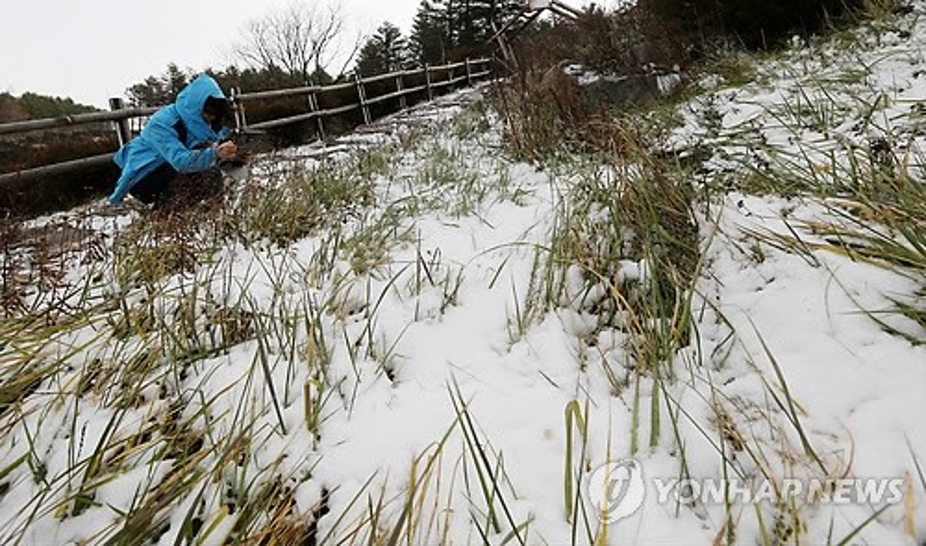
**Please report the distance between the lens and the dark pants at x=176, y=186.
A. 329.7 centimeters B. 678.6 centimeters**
A. 329.7 centimeters

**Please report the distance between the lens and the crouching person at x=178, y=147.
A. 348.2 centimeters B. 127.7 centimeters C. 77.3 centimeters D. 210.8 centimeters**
A. 348.2 centimeters

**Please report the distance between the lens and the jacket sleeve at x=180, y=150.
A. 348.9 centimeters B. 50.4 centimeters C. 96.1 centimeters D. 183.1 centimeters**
A. 348.9 centimeters

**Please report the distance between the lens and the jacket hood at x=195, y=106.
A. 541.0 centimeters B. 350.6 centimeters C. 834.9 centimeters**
B. 350.6 centimeters

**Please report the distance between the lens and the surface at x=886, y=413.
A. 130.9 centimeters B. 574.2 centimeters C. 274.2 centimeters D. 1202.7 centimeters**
A. 130.9 centimeters

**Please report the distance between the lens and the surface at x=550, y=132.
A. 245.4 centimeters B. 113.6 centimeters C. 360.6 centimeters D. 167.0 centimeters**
C. 360.6 centimeters

